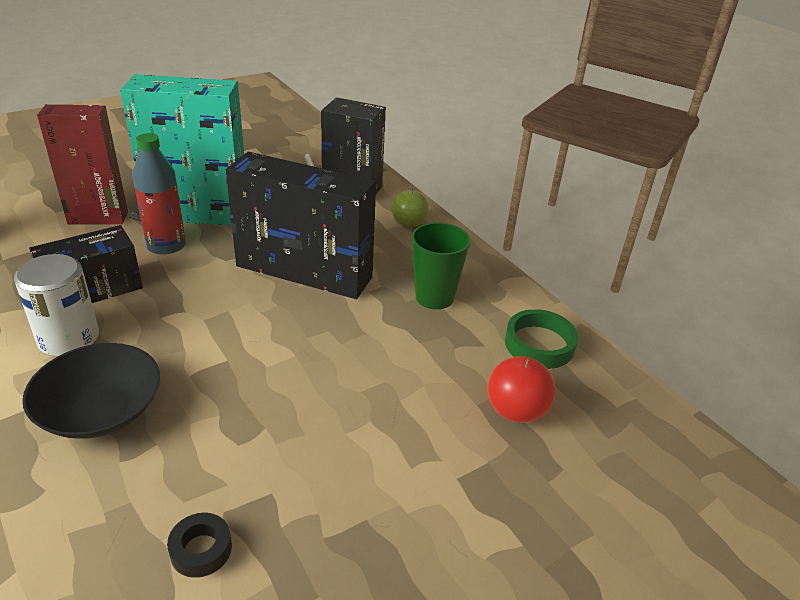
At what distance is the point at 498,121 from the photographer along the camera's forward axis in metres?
3.185

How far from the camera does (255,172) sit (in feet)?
3.070

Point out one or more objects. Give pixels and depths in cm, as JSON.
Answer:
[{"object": "bottle", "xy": [157, 197], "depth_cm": 99.5}]

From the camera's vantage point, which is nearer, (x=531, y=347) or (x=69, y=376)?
(x=69, y=376)

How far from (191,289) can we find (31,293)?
22.8 centimetres

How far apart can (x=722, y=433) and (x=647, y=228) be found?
1.800m

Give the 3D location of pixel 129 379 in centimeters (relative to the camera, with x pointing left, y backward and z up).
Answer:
(32.3, -82.9, -9.5)

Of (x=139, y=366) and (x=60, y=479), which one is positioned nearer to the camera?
(x=60, y=479)

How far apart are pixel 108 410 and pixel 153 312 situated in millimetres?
184

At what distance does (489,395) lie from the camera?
81.0 centimetres

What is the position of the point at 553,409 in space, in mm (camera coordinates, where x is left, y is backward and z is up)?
(-187, -844, -133)

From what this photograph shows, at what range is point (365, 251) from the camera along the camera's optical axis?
97.2 centimetres

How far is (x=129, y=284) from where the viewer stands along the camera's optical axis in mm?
969

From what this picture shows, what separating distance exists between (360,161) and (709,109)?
287.8 centimetres

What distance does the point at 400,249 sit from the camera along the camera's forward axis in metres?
1.101

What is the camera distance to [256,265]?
1.024 m

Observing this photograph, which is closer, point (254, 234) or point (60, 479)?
point (60, 479)

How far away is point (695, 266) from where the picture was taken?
2.326 meters
